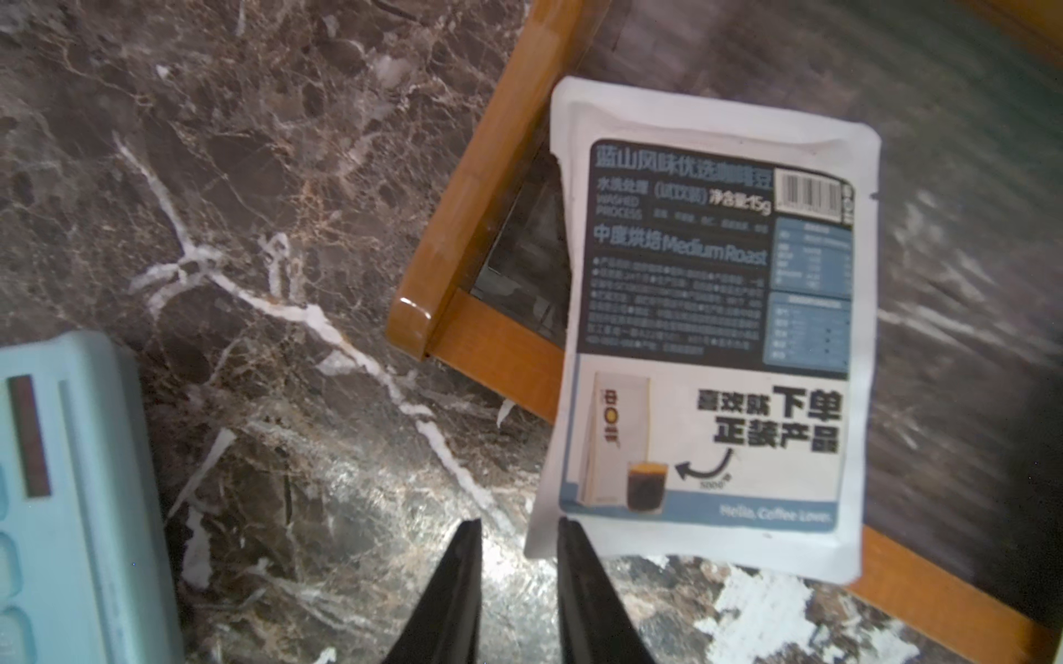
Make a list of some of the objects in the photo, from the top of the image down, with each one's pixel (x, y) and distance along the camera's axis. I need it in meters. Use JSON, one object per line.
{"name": "brown wooden tray", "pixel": [433, 312], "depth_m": 0.093}
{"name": "white coffee packet", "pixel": [714, 400], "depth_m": 0.096}

